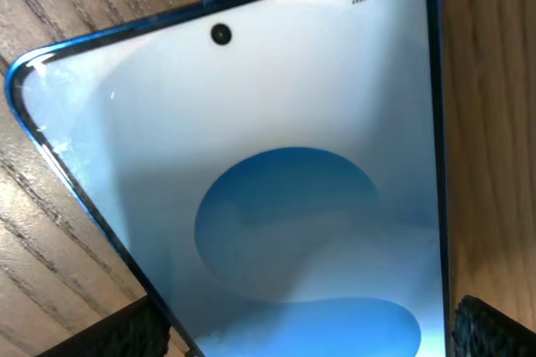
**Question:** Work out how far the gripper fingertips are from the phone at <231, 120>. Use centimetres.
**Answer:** Close to 5.8 centimeters.

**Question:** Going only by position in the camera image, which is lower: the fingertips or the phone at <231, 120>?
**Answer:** In the camera image, the fingertips appear lower than the phone at <231, 120>.

